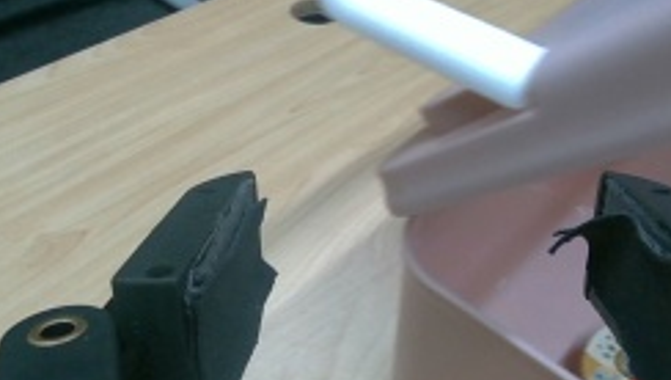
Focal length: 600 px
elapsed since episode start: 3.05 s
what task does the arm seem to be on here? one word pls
Unpacking
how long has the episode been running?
It's been running for 3.05 s.
between pixel (130,240) and the box wall at (515,378) which is further from camera
pixel (130,240)
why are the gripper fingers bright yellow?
They're not, they're black.
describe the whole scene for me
Two dark gripper fingers with torn-looking pads reach over a light wood-grain surface. On the right is an open pinkish container with a small patterned item partly visible inside, and a similarly coloured lid-like piece with a white rod is above it. There's a round hole in the surface near the top and a dark area in the upper left corner.
